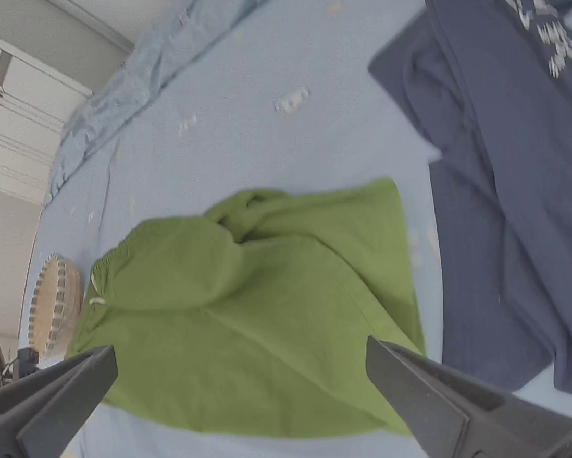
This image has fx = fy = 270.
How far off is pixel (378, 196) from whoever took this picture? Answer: From the viewpoint of this photo, pixel (378, 196) is 24.1 cm away.
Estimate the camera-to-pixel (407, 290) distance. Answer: Pixel (407, 290) sits 20.8 cm from the camera.
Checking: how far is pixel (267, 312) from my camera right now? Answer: Along the camera's viewing axis, pixel (267, 312) is 25.2 cm out.
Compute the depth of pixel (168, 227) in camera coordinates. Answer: The depth of pixel (168, 227) is 35.4 cm.
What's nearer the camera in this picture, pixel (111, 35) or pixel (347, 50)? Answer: In the comparison between pixel (111, 35) and pixel (347, 50), the closer to the camera is pixel (347, 50).
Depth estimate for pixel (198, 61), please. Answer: Pixel (198, 61) sits 53.3 cm from the camera.
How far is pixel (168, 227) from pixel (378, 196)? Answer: The segment joining pixel (168, 227) and pixel (378, 196) has a length of 27.4 cm.
